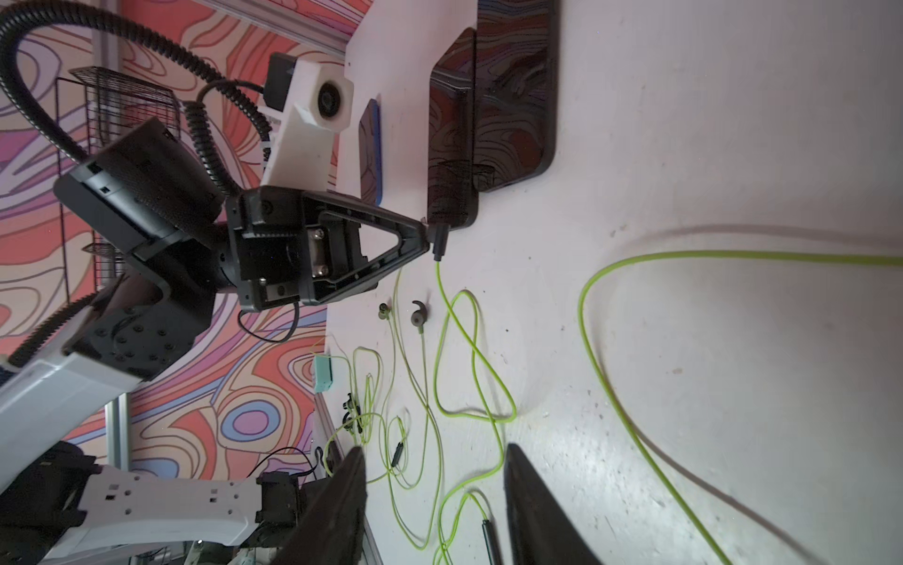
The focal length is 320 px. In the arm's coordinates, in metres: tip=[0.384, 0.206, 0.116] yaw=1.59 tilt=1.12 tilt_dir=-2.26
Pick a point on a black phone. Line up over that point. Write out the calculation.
Black phone: at (451, 147)
Spot straight below the gripper: (626, 417)
Error right in the image: about -0.128 m
Error up in the image: about 0.191 m
Image right, in the arm's axes = (cos(yaw), sin(yaw)) = (cos(1.59), sin(1.59)) = (-0.019, 1.000)
Image up, in the arm's axes = (-sin(yaw), cos(yaw)) = (-1.000, -0.019)
Move = error right * image right + error up * image up = -0.128 * (-0.019, 1.000) + 0.191 * (-1.000, -0.019) = (-0.189, -0.132) m
Goal = tip + move = (0.384, 0.206) + (-0.189, -0.132) = (0.195, 0.074) m
Distance to move = sqrt((-0.189)^2 + (-0.132)^2) = 0.231 m
Lined up to begin with (within 0.02 m)? 0.231 >= 0.02, so no
